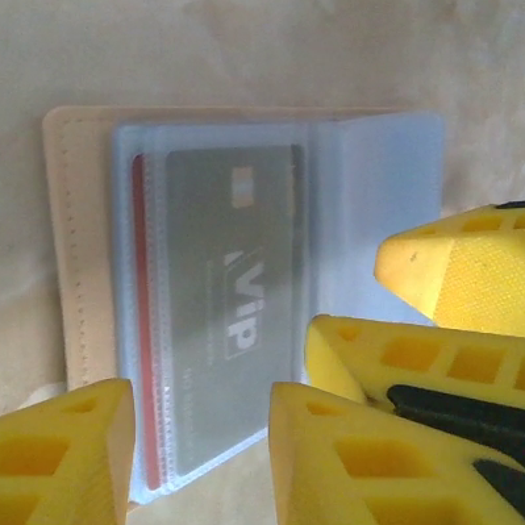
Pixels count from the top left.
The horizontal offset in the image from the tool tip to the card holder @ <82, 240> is 0.03 m left.
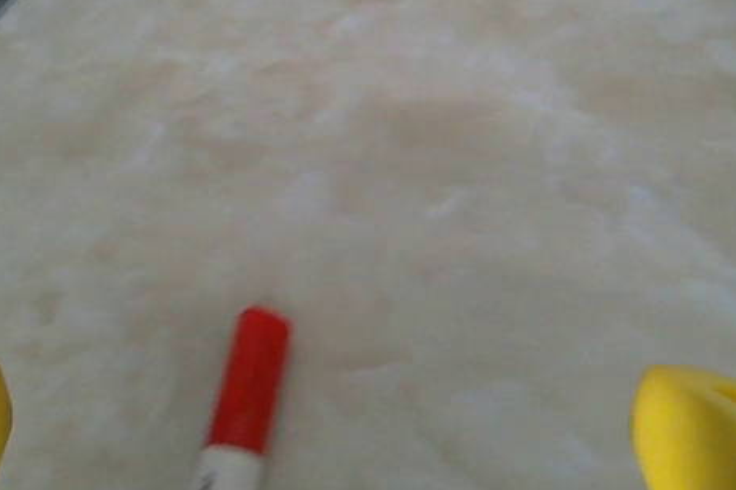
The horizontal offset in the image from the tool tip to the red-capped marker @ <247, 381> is 0.02 m left.
